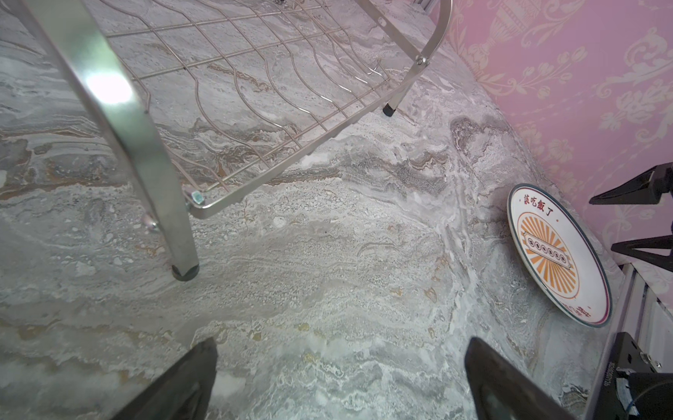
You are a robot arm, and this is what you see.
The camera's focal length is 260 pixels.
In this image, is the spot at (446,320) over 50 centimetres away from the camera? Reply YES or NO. NO.
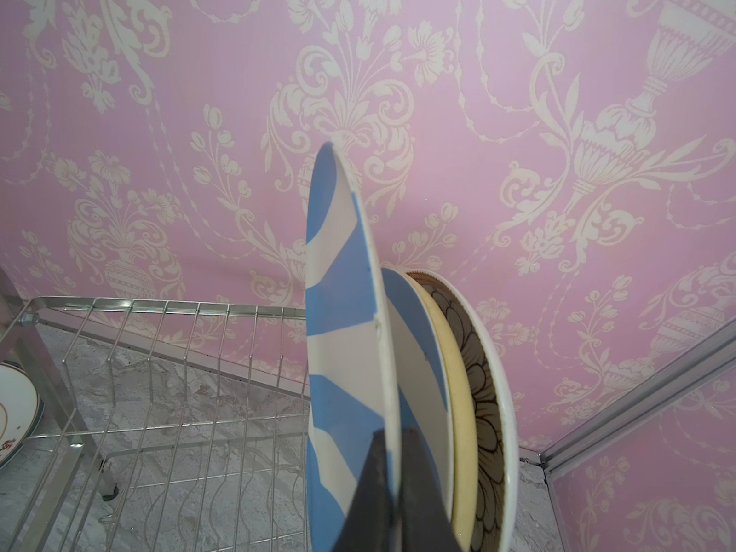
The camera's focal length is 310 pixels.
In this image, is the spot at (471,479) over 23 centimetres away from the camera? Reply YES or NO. NO.
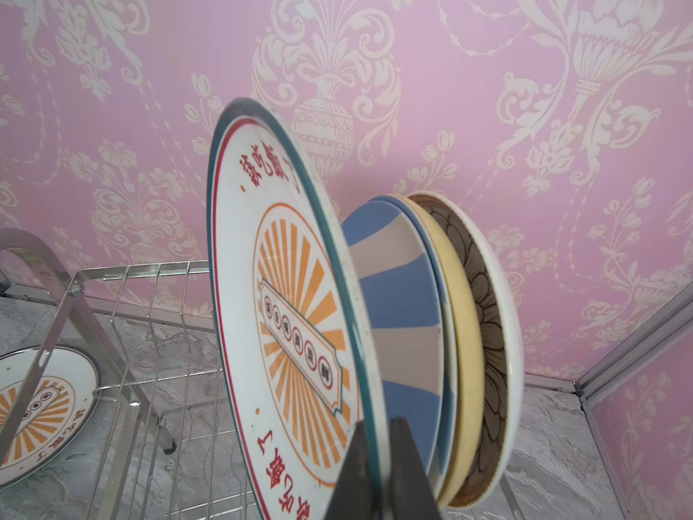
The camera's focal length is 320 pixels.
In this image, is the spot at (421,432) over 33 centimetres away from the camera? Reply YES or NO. NO.
